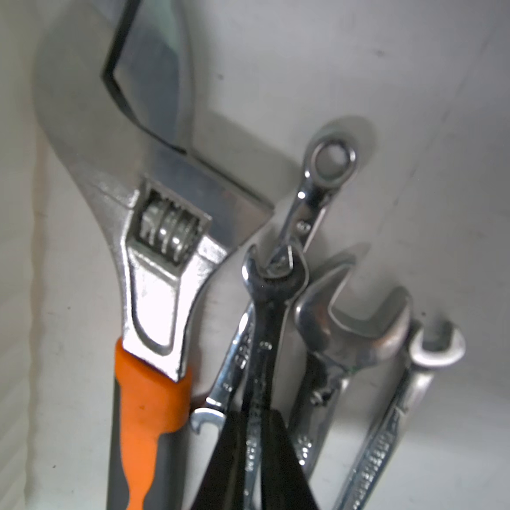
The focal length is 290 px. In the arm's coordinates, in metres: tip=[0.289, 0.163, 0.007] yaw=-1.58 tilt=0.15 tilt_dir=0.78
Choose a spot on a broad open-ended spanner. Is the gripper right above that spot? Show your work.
Broad open-ended spanner: pixel (348, 350)
Going straight down, the gripper lands at: (245, 427)
Error right in the picture ≈ 0.028 m
Error up in the picture ≈ 0.033 m
Picture right, in the arm's axes = (cos(yaw), sin(yaw)) = (cos(-1.58), sin(-1.58)) = (-0.009, -1.000)
Picture up, in the arm's axes = (-sin(yaw), cos(yaw)) = (1.000, -0.009)
Move = error right × picture right + error up × picture up = 0.028 × (-0.009, -1.000) + 0.033 × (1.000, -0.009) = (0.033, -0.028) m
New position = tip + move = (0.289, 0.163) + (0.033, -0.028) = (0.322, 0.135) m
Length of the move = √(0.033² + (-0.028)²) = 0.043 m
Lined up (within 0.02 m)? 0.043 ≥ 0.02, so no
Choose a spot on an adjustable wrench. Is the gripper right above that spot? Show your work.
Adjustable wrench: pixel (153, 280)
Going straight down, the gripper lands at: (245, 427)
Error right in the picture ≈ -0.022 m
Error up in the picture ≈ 0.051 m
Picture right, in the arm's axes = (cos(yaw), sin(yaw)) = (cos(-1.58), sin(-1.58)) = (-0.009, -1.000)
Picture up, in the arm's axes = (-sin(yaw), cos(yaw)) = (1.000, -0.009)
Move = error right × picture right + error up × picture up = -0.022 × (-0.009, -1.000) + 0.051 × (1.000, -0.009) = (0.051, 0.022) m
New position = tip + move = (0.289, 0.163) + (0.051, 0.022) = (0.340, 0.185) m
Length of the move = √(0.051² + 0.022²) = 0.056 m
Lined up (within 0.02 m)? 0.056 ≥ 0.02, so no
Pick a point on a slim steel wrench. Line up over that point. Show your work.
Slim steel wrench: pixel (273, 290)
Going straight down, the gripper lands at: (245, 427)
Error right in the picture ≈ 0.008 m
Error up in the picture ≈ 0.048 m
Picture right, in the arm's axes = (cos(yaw), sin(yaw)) = (cos(-1.58), sin(-1.58)) = (-0.009, -1.000)
Picture up, in the arm's axes = (-sin(yaw), cos(yaw)) = (1.000, -0.009)
Move = error right × picture right + error up × picture up = 0.008 × (-0.009, -1.000) + 0.048 × (1.000, -0.009) = (0.048, -0.008) m
New position = tip + move = (0.289, 0.163) + (0.048, -0.008) = (0.337, 0.155) m
Length of the move = √(0.048² + (-0.008)²) = 0.049 m
Lined up already (within 0.02 m)? 0.049 ≥ 0.02, so no
